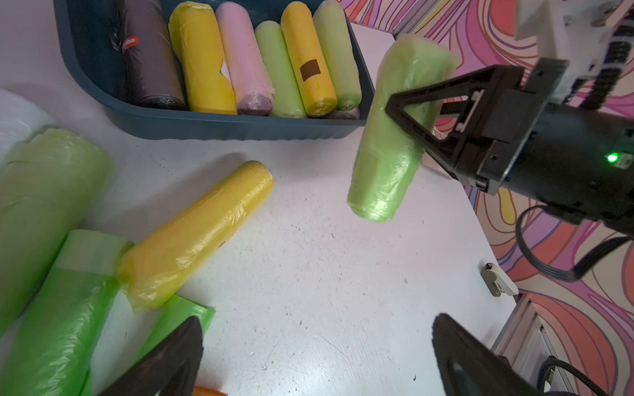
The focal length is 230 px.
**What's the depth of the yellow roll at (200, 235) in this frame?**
0.203 m

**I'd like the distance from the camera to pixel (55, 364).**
0.146 m

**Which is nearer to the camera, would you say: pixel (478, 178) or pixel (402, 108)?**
pixel (478, 178)

